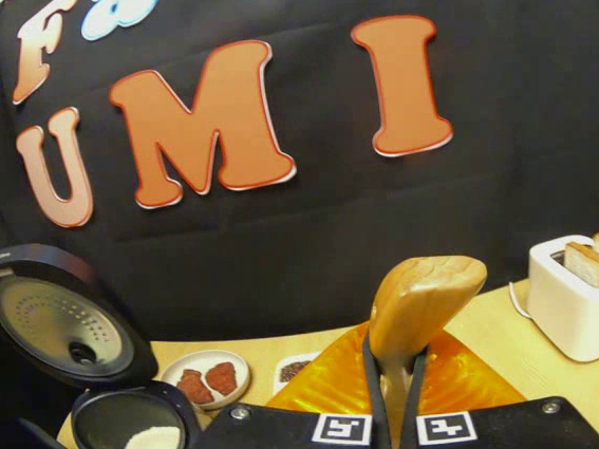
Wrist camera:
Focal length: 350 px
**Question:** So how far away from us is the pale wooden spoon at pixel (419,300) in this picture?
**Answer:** ~0.098 metres.

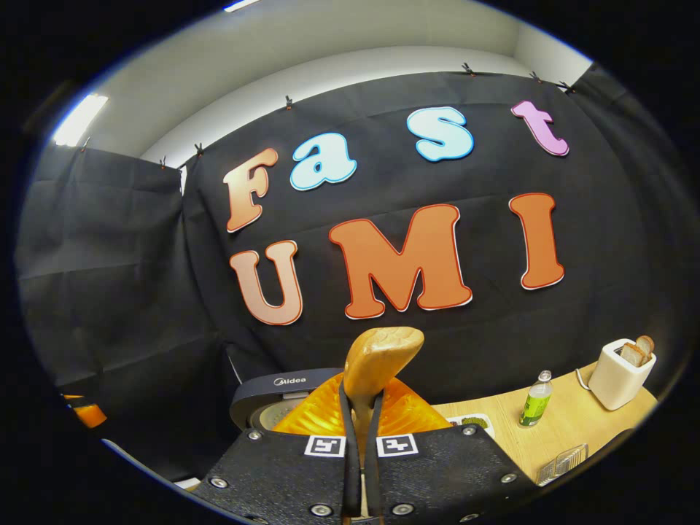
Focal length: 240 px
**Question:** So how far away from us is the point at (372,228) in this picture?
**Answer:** ~0.637 metres.

